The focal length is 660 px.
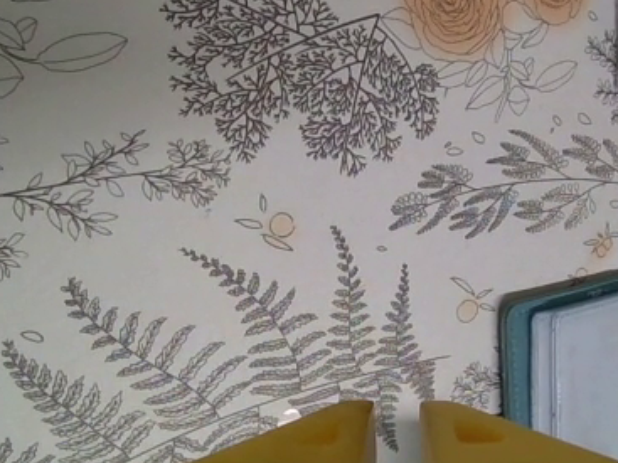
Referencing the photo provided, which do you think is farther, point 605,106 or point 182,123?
point 605,106

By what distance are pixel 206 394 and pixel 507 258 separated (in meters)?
0.11

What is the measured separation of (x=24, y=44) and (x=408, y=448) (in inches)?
6.44

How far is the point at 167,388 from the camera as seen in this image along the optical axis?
185 mm

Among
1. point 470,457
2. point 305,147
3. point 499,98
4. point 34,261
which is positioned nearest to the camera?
point 470,457

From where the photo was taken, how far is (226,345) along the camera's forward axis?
0.620 ft

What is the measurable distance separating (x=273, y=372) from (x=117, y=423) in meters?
0.04

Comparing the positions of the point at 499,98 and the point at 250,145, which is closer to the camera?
the point at 250,145

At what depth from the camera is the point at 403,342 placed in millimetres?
211

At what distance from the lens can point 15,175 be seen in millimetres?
163

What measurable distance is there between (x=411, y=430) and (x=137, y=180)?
0.390 feet

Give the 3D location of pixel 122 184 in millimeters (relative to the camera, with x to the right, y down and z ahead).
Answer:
(-47, -12, 172)

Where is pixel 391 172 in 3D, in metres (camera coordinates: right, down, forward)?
(0.025, -0.018, 0.200)

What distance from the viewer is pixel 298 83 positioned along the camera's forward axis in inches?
7.26

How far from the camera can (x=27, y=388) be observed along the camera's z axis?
17.1cm

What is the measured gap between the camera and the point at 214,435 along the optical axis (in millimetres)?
192

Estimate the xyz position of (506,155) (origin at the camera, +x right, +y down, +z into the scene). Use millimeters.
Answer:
(67, -26, 215)

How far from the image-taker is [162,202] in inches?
6.93

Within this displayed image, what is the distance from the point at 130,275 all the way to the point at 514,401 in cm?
13.6

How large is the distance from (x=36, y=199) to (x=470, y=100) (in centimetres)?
12.9

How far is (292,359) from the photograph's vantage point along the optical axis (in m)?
0.20

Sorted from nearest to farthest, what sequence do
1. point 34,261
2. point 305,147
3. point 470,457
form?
point 470,457
point 34,261
point 305,147

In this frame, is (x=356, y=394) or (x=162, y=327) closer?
(x=162, y=327)
